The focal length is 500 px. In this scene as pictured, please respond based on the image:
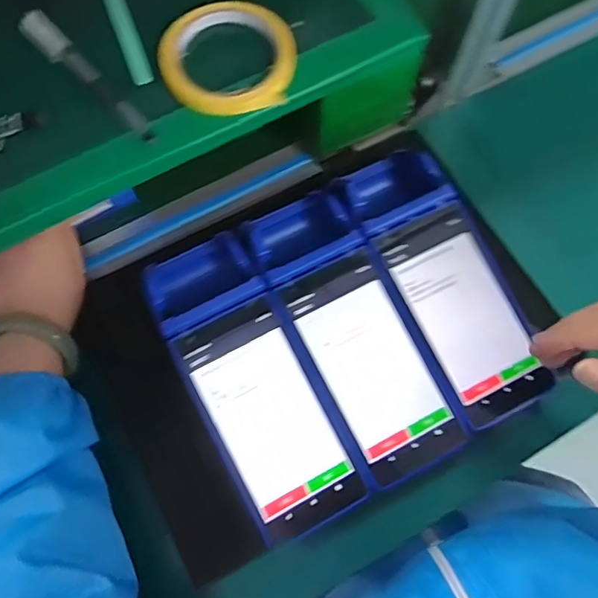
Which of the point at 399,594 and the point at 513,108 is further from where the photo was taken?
the point at 513,108

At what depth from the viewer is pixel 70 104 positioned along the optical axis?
13.78 inches

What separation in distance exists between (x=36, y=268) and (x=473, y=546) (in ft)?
1.187

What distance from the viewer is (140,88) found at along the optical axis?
1.191ft

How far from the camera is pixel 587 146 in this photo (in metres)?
0.954

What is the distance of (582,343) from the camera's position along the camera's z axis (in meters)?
0.275

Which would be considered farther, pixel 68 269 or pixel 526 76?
pixel 526 76

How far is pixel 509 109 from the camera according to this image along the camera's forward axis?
3.393 ft

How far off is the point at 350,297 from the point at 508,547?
19.1cm

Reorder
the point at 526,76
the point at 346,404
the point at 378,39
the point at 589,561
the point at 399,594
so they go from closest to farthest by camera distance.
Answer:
the point at 589,561 → the point at 399,594 → the point at 346,404 → the point at 378,39 → the point at 526,76

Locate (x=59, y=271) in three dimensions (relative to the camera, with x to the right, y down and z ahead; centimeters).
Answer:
(-18.4, -2.1, 38.3)

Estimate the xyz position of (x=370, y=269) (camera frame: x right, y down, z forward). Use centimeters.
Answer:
(5.4, -2.2, 37.3)

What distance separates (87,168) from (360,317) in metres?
0.223

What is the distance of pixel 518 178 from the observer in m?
1.096

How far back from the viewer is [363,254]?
0.375 meters

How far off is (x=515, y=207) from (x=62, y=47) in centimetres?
101.1

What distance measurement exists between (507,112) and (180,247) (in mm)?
861

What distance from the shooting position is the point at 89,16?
0.380 metres

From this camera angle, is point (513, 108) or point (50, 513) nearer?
point (50, 513)

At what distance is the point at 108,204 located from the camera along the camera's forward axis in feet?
1.435

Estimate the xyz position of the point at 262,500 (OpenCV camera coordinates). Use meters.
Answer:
(-0.024, 0.136, 0.337)

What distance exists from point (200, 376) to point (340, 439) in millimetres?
108

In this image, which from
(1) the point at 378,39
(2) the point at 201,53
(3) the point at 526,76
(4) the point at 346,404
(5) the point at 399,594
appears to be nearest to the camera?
(5) the point at 399,594
